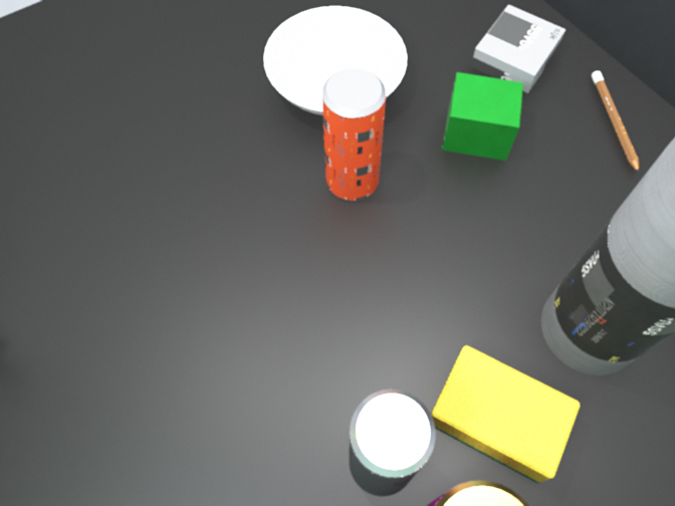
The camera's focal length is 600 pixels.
Q: the depth at the can near (353, 132)? Answer in centimetres. A rough figure will do.
A: 50
Q: From this vantage point, how far off is the sponge near (505, 415)? Answer in centimetres. A rough figure will do.
A: 46
Q: need distance the surface at (0, 110) to the can near (353, 132)
Answer in centimetres. A rough figure will do.
A: 41
Q: How far is the sponge near (505, 415) from the box near (483, 115)? Answer in centimetres. A rough figure will do.
A: 28
